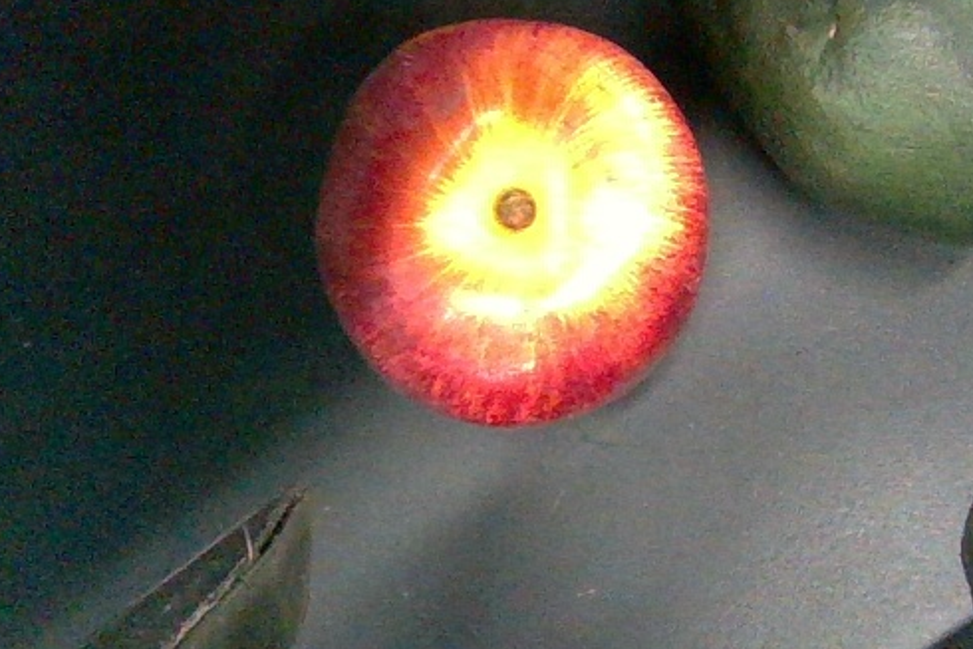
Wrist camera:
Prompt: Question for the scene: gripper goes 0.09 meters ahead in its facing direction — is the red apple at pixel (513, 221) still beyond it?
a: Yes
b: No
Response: b

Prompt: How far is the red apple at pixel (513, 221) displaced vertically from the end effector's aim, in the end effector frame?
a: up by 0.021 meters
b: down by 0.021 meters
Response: a

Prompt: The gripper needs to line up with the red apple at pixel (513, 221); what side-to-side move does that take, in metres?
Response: left by 0.018 meters

